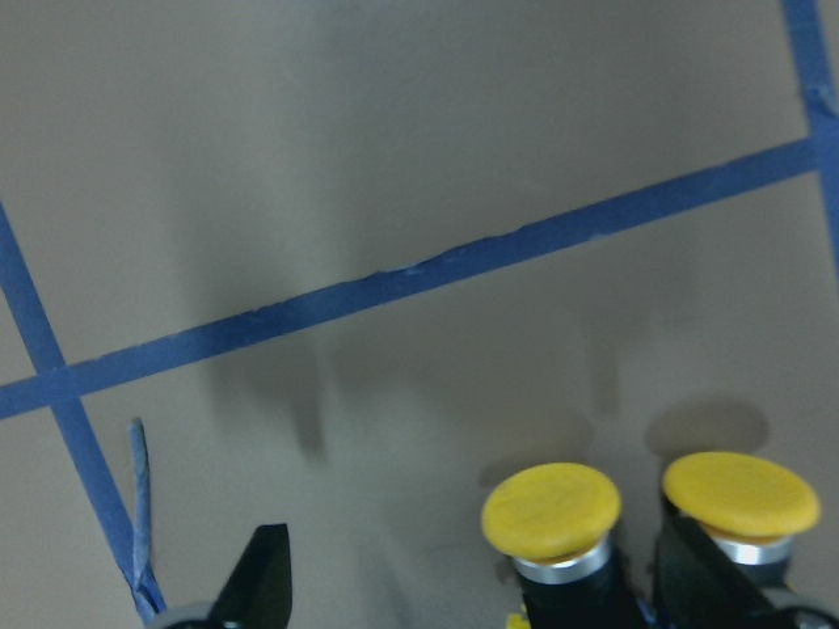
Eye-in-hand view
The depth of the yellow button at pixel [552, 510] is seventeen centimetres.
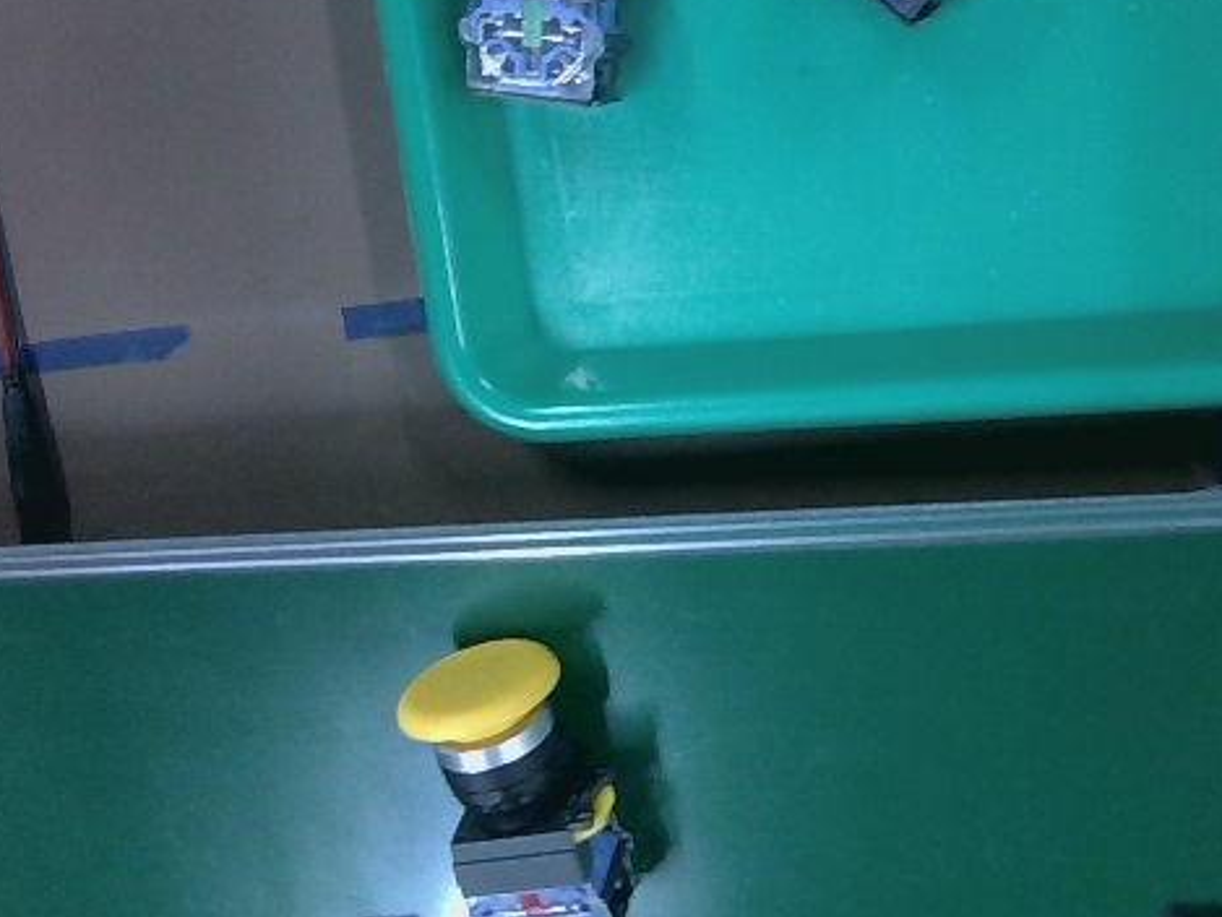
The depth of the yellow button at pixel [467, 699] is twenty-six centimetres.
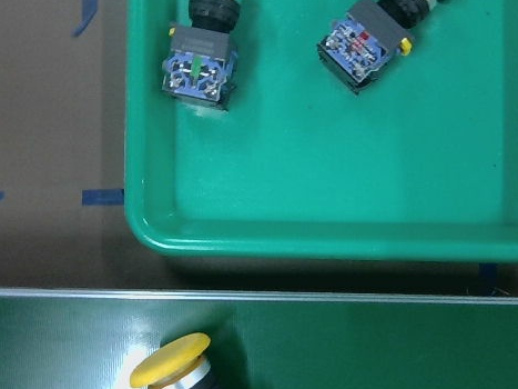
The depth of the yellow button at pixel [179, 355] is twenty-four centimetres.
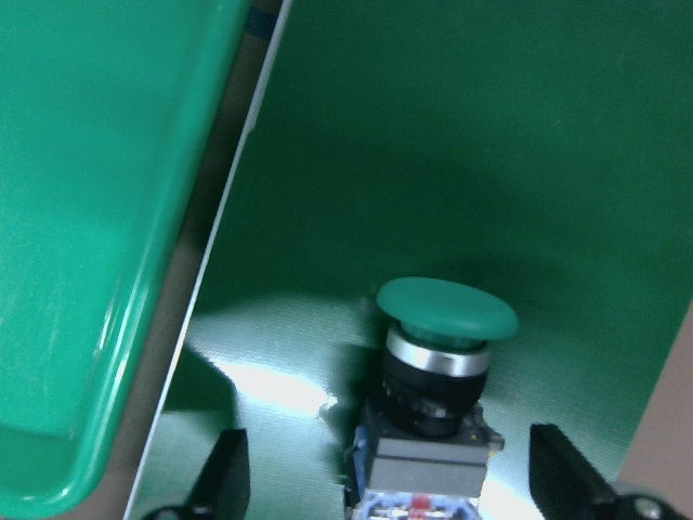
The depth of the green-capped button at pixel [444, 313] is fourteen centimetres.
